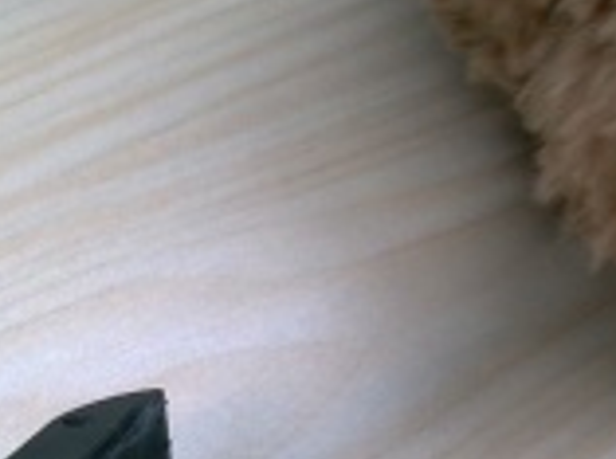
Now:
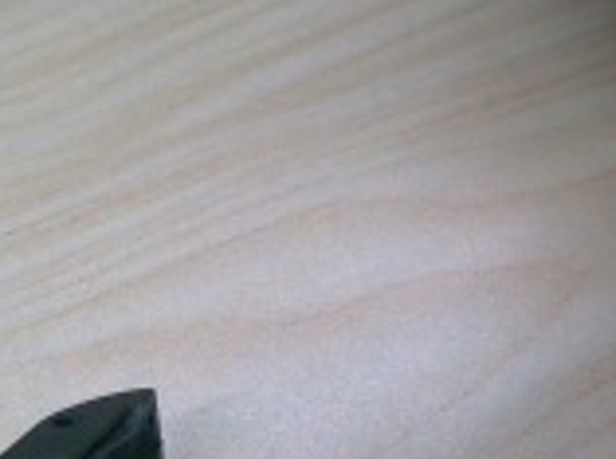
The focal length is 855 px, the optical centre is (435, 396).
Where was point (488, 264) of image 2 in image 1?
[279, 342]
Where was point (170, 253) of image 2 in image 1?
out of view
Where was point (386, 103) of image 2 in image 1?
[188, 179]
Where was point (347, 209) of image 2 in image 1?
[147, 288]
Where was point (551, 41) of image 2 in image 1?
[347, 116]
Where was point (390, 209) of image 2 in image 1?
[188, 288]
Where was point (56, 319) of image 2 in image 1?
out of view
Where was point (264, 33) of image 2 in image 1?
[69, 102]
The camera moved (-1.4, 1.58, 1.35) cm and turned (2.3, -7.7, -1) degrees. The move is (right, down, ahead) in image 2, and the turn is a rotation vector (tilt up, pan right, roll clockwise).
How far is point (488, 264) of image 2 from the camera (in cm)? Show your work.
Match in image 1: (279, 342)
Lens distortion: small
Without the rotation = (279, 342) rotated by (-2.3, 7.7, 1) degrees = (396, 375)
Shift in y = 375 − 264 = 111 px
Pixels from centre = 375 − 396 = -21 px
Depth = (focal length × move down − pixels from centre × move ahead) ÷ shift = (855 × 1.58 − (-21) × 1.35) ÷ 111 = (1350.9 − (-28.35)) ÷ 111 = 1379.25 ÷ 111 = 12.4 cm
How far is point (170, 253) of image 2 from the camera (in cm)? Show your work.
Match in image 1: out of view, so can't triangulate
Estimated depth ≈ 12.5 cm
